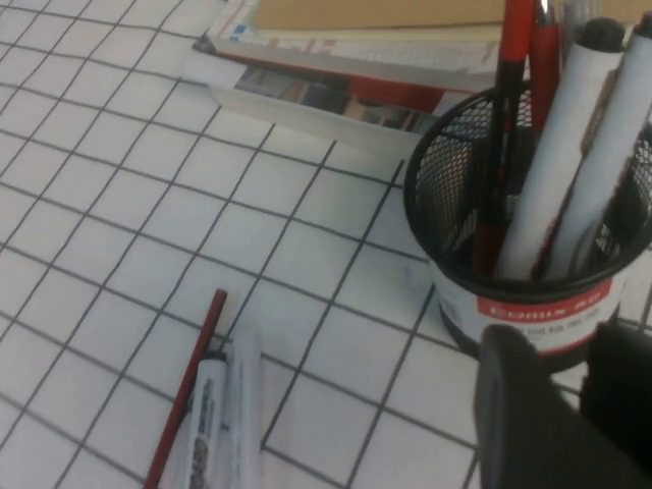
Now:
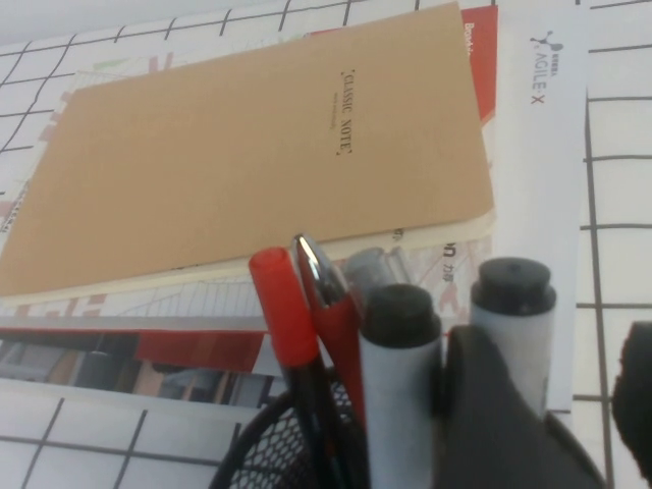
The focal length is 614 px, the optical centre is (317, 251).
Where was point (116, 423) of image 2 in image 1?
[312, 146]
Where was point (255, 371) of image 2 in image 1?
[434, 113]
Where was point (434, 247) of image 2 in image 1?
hidden
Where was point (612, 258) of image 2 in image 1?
out of view
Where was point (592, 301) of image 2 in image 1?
out of view
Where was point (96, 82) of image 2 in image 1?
out of view
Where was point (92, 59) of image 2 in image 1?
out of view
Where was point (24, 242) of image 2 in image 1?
out of view
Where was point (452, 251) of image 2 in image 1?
hidden
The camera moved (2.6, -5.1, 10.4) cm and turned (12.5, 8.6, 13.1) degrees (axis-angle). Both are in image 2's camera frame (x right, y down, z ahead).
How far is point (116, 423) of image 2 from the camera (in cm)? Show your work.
Same point in image 1: (312, 146)
Lens distortion: small
Without the rotation = (312, 146) rotated by (-12.5, -8.6, -13.1) degrees = (212, 294)
Disparity in y = 294 − 423 = -129 px
Pixels from centre = 294 − 251 = 43 px
Depth = (focal length × move down − pixels from centre × move ahead) ÷ disparity = (614 × (-5.1) − 43 × 10.4) ÷ (-129) = (-3131.4 − 447.2) ÷ (-129) = -3578.6 ÷ (-129) = 27.7 cm
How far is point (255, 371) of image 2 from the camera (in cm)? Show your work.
Same point in image 1: (434, 113)
Lens distortion: small
Without the rotation = (434, 113) rotated by (-12.5, -8.6, -13.1) degrees = (321, 238)
Disparity in y = 238 − 371 = -133 px
Pixels from centre = 238 − 251 = -13 px
Depth = (focal length × move down − pixels from centre × move ahead) ÷ disparity = (614 × (-5.1) − (-13) × 10.4) ÷ (-133) = (-3131.4 − (-135.2)) ÷ (-133) = -2996.2 ÷ (-133) = 22.5 cm
